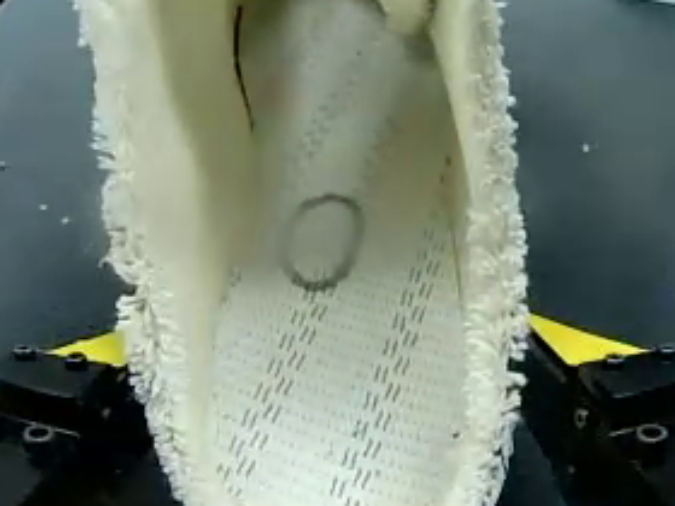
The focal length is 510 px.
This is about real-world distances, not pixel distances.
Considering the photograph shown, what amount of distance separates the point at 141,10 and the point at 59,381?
7.5 centimetres

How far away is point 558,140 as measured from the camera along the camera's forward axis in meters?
0.176

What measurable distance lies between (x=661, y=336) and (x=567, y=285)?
3.6 centimetres

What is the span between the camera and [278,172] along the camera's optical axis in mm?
151

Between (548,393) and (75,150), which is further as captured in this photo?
(75,150)

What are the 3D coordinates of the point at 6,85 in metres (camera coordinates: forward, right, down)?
(0.196, -0.160, -0.071)

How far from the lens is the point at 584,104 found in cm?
18.7

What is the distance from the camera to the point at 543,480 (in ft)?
0.375

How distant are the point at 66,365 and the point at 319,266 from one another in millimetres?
71

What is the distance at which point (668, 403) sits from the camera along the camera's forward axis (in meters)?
0.068

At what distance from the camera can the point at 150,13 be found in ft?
0.321

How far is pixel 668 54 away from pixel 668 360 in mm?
213

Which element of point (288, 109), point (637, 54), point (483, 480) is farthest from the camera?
point (637, 54)

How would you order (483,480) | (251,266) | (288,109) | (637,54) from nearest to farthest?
1. (483,480)
2. (251,266)
3. (288,109)
4. (637,54)

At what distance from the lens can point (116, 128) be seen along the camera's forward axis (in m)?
0.084

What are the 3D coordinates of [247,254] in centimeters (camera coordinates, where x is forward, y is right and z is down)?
(13.7, -2.4, 0.1)

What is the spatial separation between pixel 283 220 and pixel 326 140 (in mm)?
30

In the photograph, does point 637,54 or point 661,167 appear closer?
point 661,167

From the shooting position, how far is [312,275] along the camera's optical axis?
132 mm

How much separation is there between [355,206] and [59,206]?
0.103 metres

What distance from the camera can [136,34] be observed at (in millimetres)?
90

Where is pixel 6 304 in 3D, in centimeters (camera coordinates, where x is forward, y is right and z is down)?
(13.8, -10.5, 2.2)

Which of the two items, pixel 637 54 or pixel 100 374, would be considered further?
pixel 637 54
